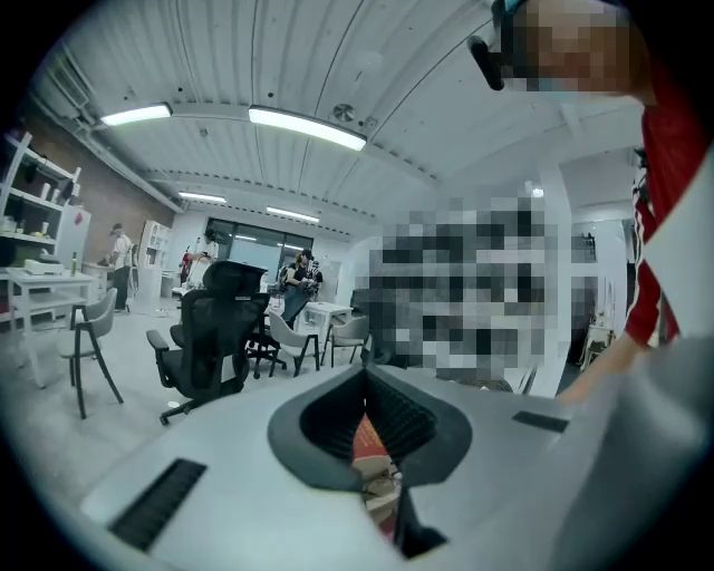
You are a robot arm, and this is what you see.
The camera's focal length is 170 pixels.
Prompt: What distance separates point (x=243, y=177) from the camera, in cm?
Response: 248.7 cm or so.

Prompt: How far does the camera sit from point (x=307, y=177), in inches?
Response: Looks like 99.4 in.

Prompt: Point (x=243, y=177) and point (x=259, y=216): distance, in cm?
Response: About 159.3 cm, straight-line.

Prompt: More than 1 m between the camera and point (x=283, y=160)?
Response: Yes.

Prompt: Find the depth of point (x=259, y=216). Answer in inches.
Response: That's 156.7 in.

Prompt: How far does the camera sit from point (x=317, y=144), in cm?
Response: I'd say 177.0 cm.

